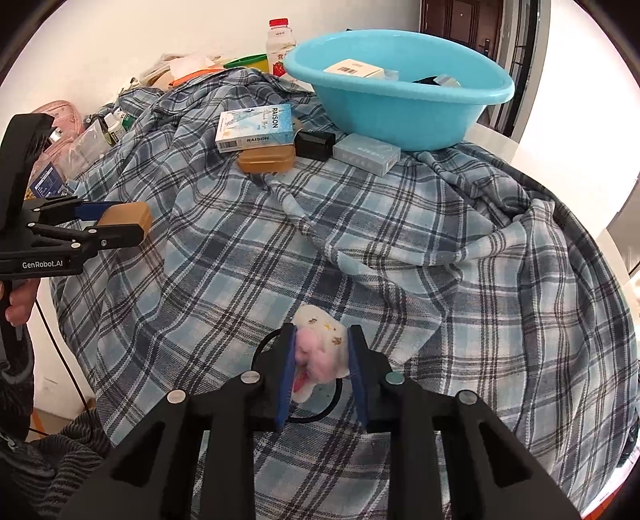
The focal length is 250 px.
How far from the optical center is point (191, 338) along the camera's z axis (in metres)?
0.15

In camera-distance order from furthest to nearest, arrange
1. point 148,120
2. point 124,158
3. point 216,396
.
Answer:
1. point 148,120
2. point 124,158
3. point 216,396

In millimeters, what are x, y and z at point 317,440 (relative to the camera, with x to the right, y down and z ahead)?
(-1, 98, 116)

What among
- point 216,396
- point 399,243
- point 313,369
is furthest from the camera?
point 399,243

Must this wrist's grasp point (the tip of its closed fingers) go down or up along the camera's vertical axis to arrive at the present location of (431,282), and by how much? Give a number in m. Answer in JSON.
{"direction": "up", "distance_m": 0.026}

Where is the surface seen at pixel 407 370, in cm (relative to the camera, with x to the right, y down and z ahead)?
(5.5, 6.4, 13.7)

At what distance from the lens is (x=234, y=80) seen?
0.32 metres

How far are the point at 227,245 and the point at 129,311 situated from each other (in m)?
0.11

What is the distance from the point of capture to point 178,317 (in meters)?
0.16

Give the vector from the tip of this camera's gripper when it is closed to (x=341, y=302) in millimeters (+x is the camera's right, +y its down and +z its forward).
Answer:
(14, -14, 37)

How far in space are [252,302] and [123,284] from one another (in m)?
0.14

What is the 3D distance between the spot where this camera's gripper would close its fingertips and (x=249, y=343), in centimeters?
5.2

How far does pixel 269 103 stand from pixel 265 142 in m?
0.17

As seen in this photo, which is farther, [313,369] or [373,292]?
[373,292]

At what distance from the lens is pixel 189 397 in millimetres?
62

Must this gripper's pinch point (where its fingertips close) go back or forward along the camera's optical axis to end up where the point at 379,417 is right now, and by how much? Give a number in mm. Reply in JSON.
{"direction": "back", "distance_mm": 69}

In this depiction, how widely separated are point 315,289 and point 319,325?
5.7cm

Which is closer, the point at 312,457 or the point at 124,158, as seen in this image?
the point at 312,457

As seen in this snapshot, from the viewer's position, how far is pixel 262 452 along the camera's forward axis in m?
0.11

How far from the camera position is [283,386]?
0.07 metres

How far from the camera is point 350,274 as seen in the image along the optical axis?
156 millimetres

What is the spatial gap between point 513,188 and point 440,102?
11.5 cm

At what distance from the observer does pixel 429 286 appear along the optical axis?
0.541 ft

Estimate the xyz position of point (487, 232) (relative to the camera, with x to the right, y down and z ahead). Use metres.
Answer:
(0.144, -0.031, 0.172)

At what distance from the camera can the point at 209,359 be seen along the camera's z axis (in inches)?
5.57
